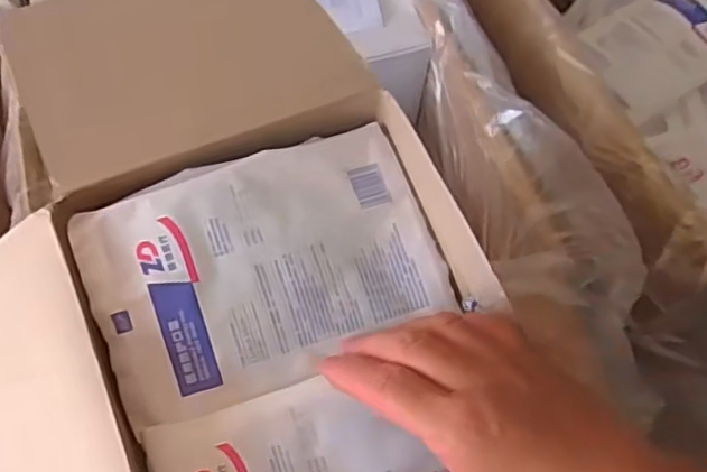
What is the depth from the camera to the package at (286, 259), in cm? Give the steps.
Edge pixels: (95, 323), (421, 210)
True span parallel to the image plane ≈ 18.8 cm
Apparent span = √((421 - 95)² + (323 - 210)²) = 345 px
Focal length ≈ 710 px
Depth = focal length · true span / apparent span = 710 · 18.8 / 345 = 38.7 cm
